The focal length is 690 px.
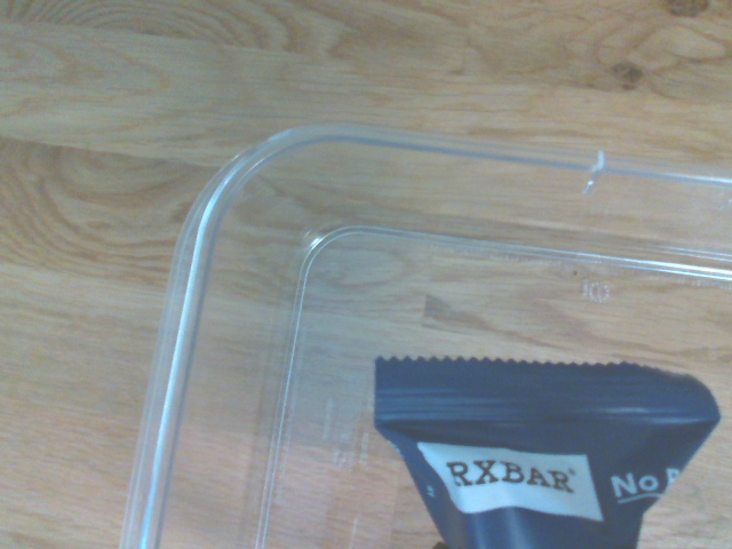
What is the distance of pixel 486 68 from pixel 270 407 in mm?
165

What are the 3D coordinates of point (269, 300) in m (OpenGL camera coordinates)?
(-0.040, -0.013, -0.284)

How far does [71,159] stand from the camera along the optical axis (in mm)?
296

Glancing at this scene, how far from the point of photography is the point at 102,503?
0.279m

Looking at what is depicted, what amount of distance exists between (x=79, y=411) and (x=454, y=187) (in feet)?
0.583

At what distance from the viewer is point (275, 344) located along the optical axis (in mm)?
282

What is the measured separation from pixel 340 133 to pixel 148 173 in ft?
0.400

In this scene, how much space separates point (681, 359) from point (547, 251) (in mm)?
65

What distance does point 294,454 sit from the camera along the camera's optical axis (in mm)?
277

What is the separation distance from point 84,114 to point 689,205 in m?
0.252

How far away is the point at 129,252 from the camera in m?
0.290

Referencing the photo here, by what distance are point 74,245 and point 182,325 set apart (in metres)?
0.110

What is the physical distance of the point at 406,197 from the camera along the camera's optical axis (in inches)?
11.21

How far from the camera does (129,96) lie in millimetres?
298

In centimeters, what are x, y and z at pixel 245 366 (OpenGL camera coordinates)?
(-5.0, -4.0, -28.2)

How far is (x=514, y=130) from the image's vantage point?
11.25 inches

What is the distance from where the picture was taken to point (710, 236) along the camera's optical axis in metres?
0.275

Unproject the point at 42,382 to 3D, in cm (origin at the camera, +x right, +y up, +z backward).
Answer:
(-13.3, -4.7, -28.6)
